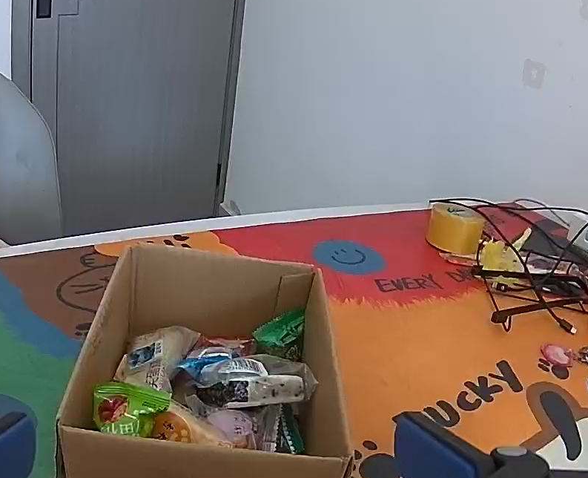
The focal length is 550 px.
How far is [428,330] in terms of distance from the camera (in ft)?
1.91

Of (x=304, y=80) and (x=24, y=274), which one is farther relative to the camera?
(x=304, y=80)

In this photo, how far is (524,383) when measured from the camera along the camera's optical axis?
523mm

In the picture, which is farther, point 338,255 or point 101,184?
point 101,184

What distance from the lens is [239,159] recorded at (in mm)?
2251

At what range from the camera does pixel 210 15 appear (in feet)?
6.68

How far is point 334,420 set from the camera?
308 millimetres

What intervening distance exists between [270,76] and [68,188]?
2.923ft

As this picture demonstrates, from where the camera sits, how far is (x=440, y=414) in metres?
0.46

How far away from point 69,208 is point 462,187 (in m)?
1.52

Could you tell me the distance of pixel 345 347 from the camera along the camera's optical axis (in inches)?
20.89

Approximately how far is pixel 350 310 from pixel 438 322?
0.10 m

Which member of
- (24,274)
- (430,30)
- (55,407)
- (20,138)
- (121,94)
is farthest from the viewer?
(121,94)

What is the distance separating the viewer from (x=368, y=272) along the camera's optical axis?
0.68 metres

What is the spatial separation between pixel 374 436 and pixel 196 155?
198.0 centimetres

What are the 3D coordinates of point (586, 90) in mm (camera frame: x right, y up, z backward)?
(581, 298, -953)

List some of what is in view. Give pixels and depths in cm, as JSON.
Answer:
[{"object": "open cardboard box", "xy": [104, 472], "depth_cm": 26.3}]

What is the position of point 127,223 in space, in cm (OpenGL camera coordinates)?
(-69.2, 7.2, -224.3)
